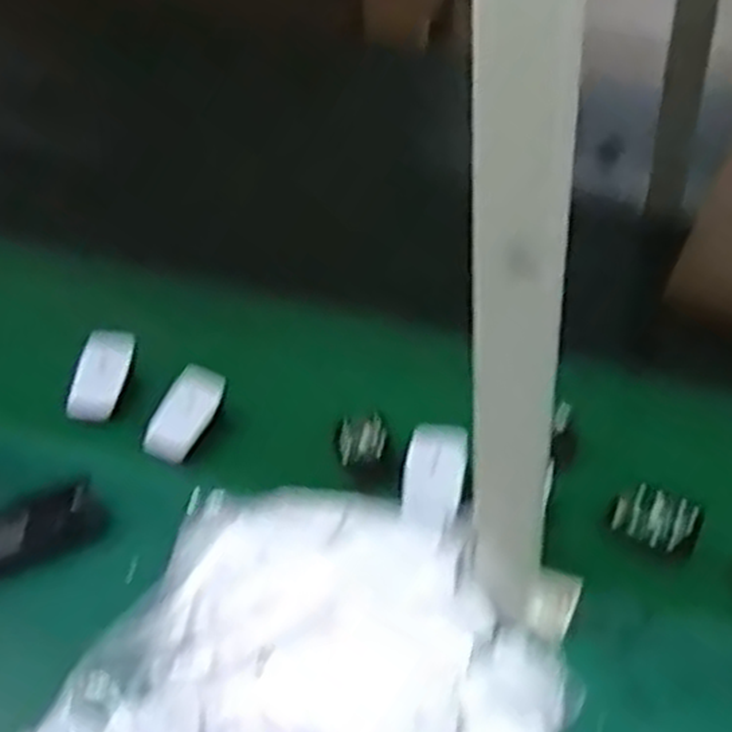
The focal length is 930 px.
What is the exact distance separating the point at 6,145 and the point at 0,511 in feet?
4.478

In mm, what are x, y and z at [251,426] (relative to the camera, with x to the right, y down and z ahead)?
(-96, 55, 799)

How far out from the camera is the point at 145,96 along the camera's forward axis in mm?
1993

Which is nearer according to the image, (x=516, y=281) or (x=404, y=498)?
(x=516, y=281)

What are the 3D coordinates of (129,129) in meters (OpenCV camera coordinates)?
(-0.475, -0.469, 2.009)

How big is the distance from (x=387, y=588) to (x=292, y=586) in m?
0.062

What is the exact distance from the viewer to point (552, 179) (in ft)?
1.459

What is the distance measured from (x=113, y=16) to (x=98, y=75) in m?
0.113

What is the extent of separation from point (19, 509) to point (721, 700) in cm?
55.2

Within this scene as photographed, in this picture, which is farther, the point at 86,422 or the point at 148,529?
the point at 86,422

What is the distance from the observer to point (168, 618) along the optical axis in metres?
0.605

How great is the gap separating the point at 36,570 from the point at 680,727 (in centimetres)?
49.7

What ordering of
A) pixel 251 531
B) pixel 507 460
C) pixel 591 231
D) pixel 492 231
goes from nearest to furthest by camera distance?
pixel 492 231
pixel 507 460
pixel 251 531
pixel 591 231

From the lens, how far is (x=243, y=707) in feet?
1.841

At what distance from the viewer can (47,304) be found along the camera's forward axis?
0.899m

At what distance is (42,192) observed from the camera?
197.7 centimetres

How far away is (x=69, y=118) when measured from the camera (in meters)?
1.960

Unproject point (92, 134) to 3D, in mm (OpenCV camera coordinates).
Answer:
(-545, -452, 1987)

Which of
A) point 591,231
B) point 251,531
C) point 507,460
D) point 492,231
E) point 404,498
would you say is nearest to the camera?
point 492,231

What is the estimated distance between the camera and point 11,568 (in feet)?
2.315

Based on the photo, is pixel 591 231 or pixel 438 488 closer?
pixel 438 488

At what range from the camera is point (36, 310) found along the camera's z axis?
0.897 m

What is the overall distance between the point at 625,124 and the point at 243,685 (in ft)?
2.622
